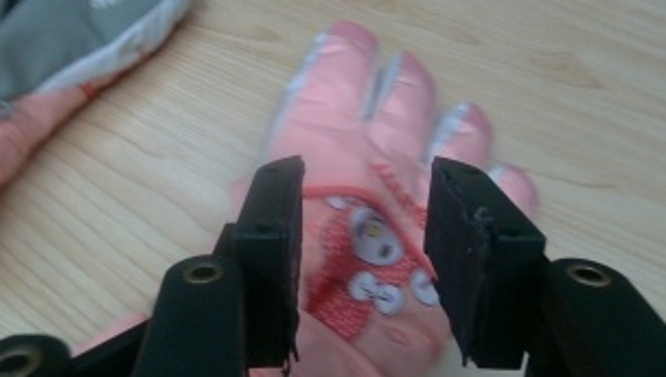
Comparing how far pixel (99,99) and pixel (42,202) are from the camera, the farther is pixel (99,99).
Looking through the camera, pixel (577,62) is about 26.3 cm away.
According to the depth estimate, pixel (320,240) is 16.4 cm from the camera.
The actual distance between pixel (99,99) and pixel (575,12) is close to 27.3 cm.
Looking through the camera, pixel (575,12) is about 28.6 cm away.
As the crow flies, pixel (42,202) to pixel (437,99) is 18.9 cm.
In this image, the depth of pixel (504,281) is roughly 7.4 cm.
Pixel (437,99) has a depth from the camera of 24.2 cm.
